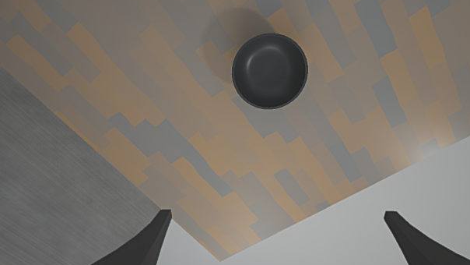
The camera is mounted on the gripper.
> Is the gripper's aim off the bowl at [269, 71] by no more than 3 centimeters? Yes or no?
yes
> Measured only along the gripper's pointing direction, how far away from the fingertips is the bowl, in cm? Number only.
24.4
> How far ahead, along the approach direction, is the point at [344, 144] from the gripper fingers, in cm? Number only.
24.9
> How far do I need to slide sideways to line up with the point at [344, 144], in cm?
right: 12.9
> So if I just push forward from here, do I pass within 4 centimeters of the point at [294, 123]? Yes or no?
no
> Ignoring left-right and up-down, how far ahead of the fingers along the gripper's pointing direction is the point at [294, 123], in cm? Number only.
24.8
